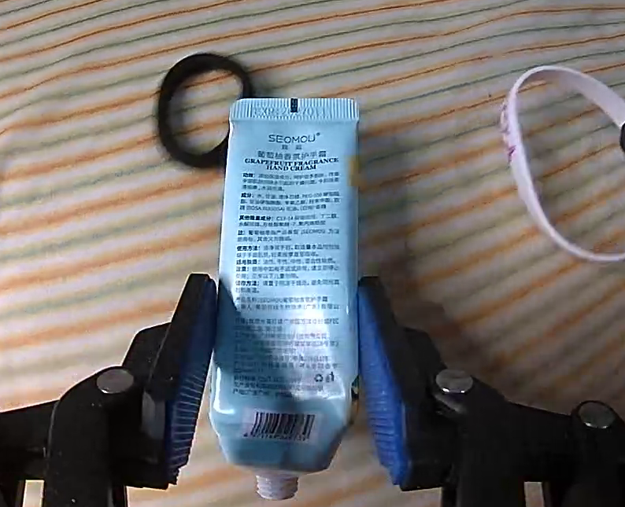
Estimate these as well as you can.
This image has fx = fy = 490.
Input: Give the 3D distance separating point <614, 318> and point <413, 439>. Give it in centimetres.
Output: 12.7
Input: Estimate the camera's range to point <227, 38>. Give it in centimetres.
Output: 16.5
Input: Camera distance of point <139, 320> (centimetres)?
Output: 13.9
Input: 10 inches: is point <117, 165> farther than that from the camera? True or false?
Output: False.
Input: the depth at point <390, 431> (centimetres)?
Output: 8.3
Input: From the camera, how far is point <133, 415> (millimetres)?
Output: 76
